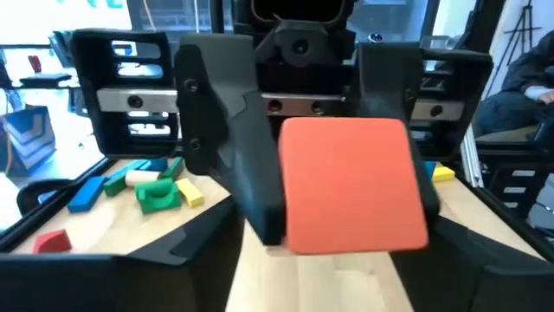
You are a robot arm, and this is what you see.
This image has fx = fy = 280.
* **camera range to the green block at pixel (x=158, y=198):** 46 cm
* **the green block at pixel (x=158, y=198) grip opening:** 6 cm
